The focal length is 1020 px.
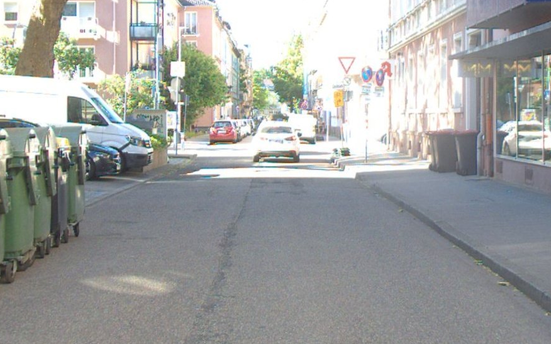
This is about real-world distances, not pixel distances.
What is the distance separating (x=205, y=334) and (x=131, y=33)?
62.7 metres

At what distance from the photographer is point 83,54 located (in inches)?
2330

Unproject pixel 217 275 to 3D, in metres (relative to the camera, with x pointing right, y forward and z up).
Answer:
(-0.58, 10.33, -1.00)

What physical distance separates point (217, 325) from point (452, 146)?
19955 mm

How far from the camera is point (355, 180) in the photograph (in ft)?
91.1

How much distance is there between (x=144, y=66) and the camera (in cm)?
6870

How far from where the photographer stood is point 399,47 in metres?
41.0

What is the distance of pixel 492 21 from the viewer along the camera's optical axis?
2002 centimetres

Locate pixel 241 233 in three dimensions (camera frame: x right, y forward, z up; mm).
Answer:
(-473, 14247, -807)

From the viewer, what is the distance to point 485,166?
24.4 m

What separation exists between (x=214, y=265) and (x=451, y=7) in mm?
19920

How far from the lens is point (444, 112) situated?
100ft

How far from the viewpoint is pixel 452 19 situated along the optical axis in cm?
2902

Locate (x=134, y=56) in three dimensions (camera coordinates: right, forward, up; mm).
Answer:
(-9809, 71099, 7743)

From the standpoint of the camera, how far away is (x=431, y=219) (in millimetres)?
15300
